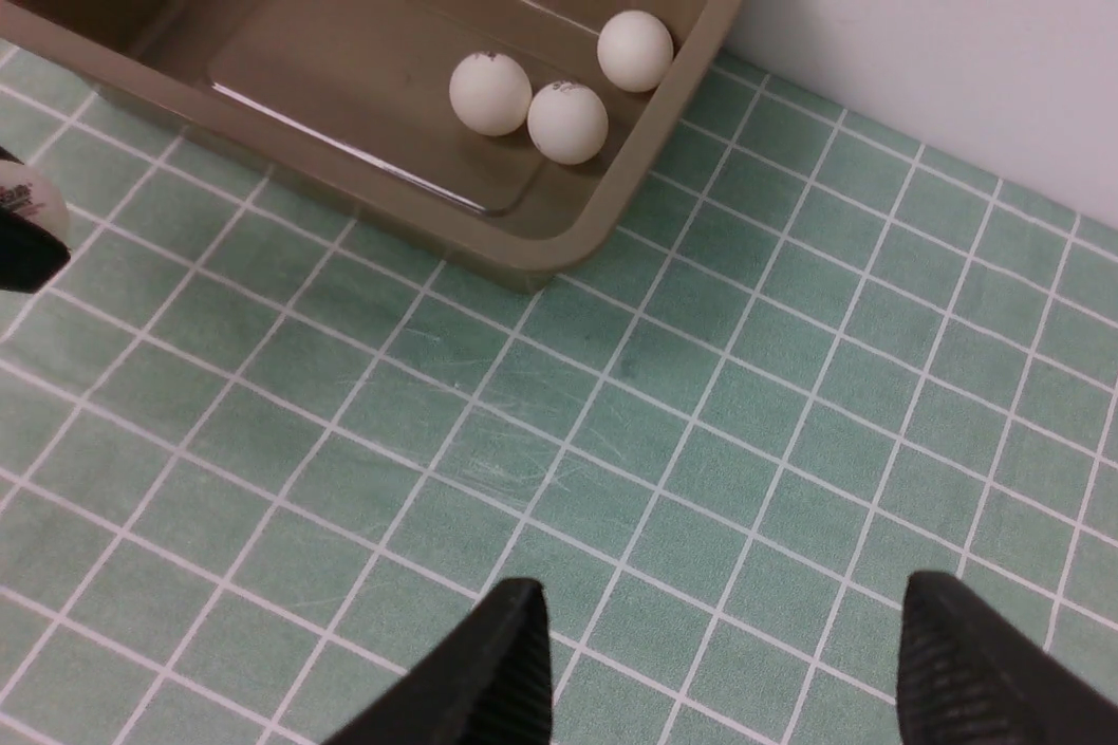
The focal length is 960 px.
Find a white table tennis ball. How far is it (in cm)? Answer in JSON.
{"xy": [489, 82], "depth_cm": 46.3}
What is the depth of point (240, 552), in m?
0.403
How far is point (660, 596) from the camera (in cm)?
42.1
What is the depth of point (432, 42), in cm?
51.1
